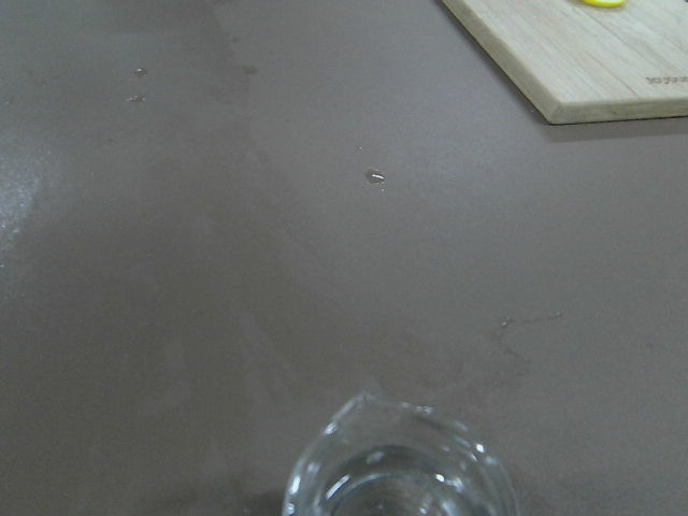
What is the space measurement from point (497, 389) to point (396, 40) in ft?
1.051

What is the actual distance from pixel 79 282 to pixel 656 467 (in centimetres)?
24.8

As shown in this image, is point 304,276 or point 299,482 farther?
point 304,276

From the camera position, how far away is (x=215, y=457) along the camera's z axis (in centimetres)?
17.5

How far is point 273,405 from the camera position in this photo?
0.622 ft

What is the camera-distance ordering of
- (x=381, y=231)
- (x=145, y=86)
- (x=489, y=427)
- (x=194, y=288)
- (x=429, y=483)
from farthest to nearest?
(x=145, y=86) > (x=381, y=231) > (x=194, y=288) > (x=489, y=427) > (x=429, y=483)

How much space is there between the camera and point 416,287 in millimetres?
235

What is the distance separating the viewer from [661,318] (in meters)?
0.233

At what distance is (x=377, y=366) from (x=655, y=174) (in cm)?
23.2

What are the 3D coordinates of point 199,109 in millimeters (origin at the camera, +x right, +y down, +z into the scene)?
(-96, -97, 326)

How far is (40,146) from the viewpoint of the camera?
0.286 metres

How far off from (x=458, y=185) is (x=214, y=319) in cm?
16.0

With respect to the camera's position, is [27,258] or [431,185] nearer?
[27,258]

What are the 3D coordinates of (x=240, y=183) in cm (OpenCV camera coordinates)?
(-5.9, -4.1, 27.8)

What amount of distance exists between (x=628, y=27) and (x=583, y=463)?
40.3 centimetres

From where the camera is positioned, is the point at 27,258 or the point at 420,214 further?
the point at 420,214

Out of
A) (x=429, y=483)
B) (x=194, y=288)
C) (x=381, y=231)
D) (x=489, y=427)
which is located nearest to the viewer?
(x=429, y=483)

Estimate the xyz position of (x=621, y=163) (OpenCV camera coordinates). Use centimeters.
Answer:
(17.7, -5.9, 31.7)

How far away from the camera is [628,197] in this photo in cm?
29.4

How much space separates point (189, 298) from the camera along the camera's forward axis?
22.1 cm

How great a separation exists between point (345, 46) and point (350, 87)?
0.065m

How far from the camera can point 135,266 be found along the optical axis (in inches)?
9.12

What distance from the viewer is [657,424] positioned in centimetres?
19.6
